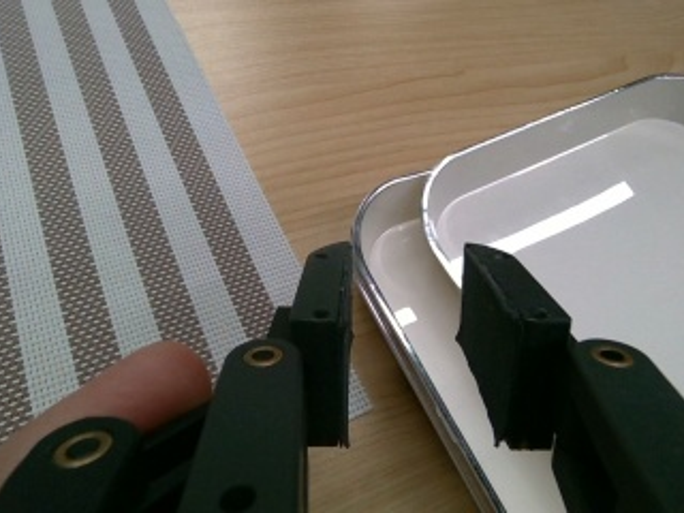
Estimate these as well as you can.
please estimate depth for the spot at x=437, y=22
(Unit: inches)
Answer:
That's 10.7 inches.
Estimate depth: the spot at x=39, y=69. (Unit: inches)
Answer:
Maybe 7.3 inches.
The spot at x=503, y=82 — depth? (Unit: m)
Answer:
Its depth is about 0.250 meters.
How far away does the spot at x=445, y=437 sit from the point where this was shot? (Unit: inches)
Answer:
Depth: 4.0 inches.
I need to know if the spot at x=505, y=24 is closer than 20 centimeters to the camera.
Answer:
no
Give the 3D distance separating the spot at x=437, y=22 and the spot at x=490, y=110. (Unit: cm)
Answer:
About 7.7 centimeters, straight-line.
